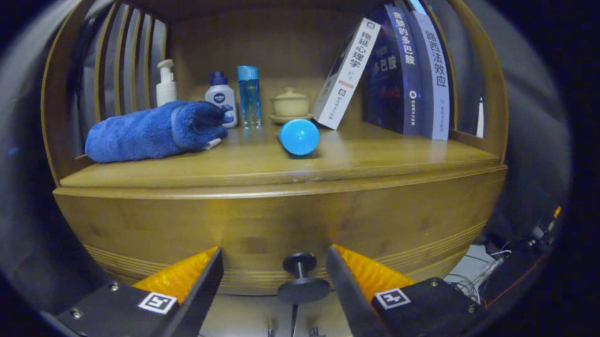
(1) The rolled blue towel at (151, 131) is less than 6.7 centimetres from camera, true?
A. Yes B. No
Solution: B.
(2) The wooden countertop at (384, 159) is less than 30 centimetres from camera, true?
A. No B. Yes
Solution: B.
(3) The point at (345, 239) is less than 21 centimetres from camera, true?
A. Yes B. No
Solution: A.
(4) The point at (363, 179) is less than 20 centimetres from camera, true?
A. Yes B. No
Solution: A.
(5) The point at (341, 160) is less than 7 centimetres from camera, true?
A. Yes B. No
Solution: B.
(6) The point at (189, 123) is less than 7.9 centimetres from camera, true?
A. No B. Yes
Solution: A.
